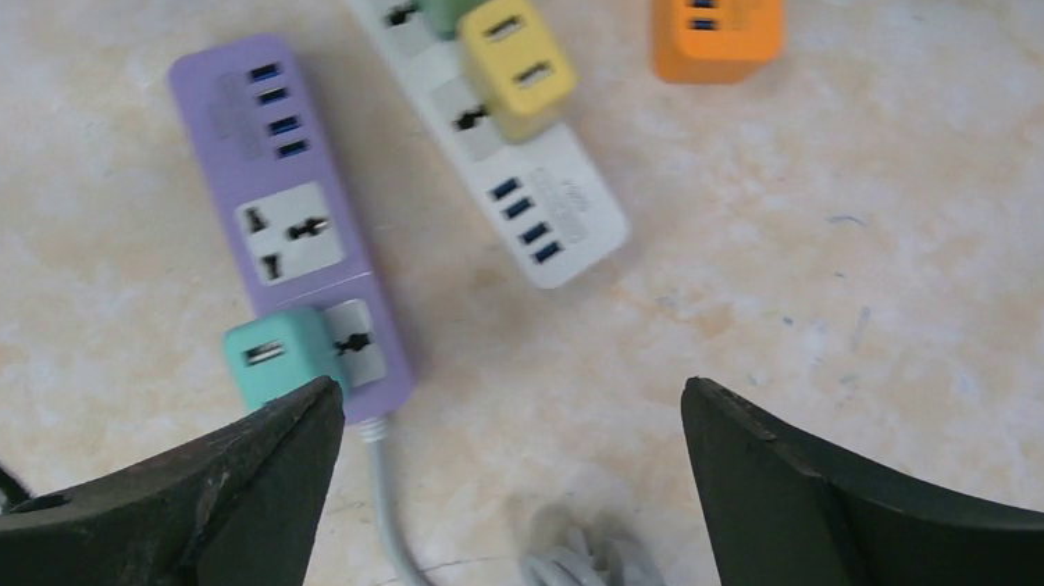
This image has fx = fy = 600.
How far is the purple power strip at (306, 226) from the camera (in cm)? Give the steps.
Physical size: about 4.9 cm
Endpoints: (232, 254), (351, 211)
Size in the image = sqrt((351 - 232)^2 + (254 - 211)^2) = 127 px
Depth = focal length * physical size / size in the image = 600 * 4.9 / 127 = 23.1 cm
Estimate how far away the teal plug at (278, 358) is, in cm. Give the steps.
Physical size: about 3.8 cm
Endpoints: (231, 370), (333, 345)
Size in the image = sqrt((333 - 231)^2 + (370 - 345)^2) = 105 px
Depth = focal length * physical size / size in the image = 600 * 3.8 / 105 = 21.7 cm
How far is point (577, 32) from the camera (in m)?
0.277
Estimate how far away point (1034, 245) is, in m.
0.311
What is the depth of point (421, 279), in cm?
27.3
